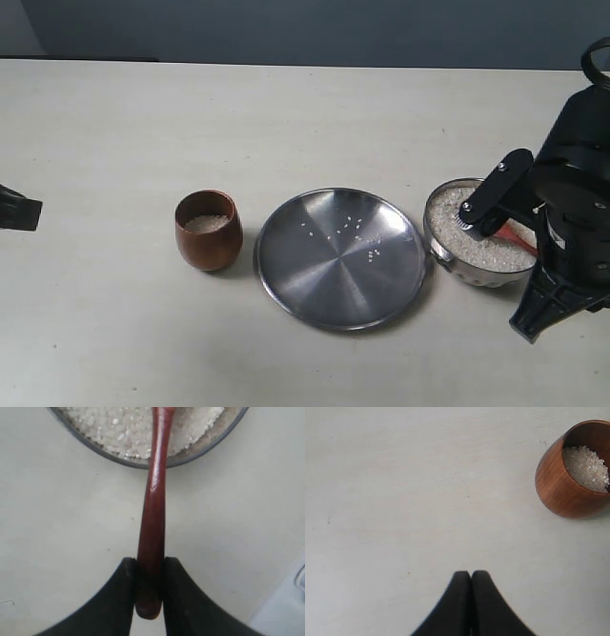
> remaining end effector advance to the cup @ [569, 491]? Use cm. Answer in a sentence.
To be level with the cup @ [569, 491], the gripper must still advance 13.8 cm.
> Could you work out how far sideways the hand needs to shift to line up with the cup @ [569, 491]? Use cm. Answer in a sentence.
The side-to-side move that centers the gripper on the cup @ [569, 491] is 8.0 cm right.
